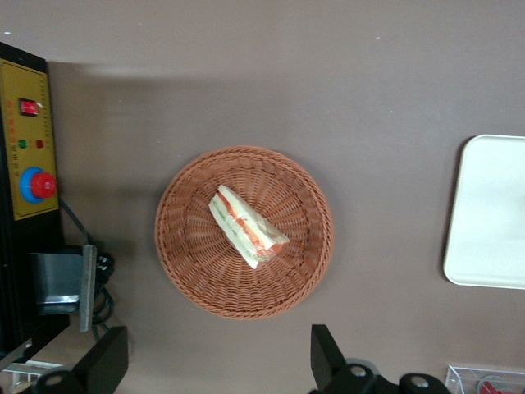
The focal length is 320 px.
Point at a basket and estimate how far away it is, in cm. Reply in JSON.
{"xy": [189, 271], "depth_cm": 56.3}
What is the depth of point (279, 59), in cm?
53.3
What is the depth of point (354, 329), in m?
0.60
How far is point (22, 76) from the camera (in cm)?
47.7
